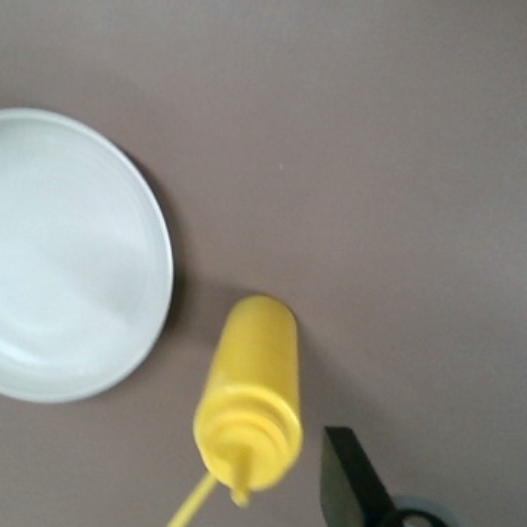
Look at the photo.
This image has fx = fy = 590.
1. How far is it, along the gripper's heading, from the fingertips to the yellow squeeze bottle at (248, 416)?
0.082 m forward.
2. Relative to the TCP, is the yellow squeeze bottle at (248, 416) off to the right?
Yes
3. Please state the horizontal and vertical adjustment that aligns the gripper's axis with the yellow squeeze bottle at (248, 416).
0.035 m right and 0.031 m down.
